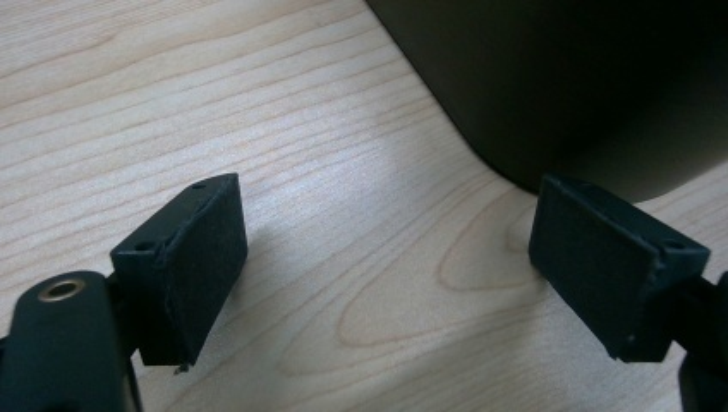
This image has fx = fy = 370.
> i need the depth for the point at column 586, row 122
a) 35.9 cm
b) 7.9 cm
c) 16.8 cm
b)
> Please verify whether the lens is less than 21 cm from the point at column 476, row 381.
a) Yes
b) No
a)
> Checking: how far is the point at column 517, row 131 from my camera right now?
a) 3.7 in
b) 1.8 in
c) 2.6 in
a)
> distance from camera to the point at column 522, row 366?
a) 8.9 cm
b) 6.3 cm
a)
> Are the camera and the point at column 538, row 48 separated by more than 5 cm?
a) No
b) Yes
b)
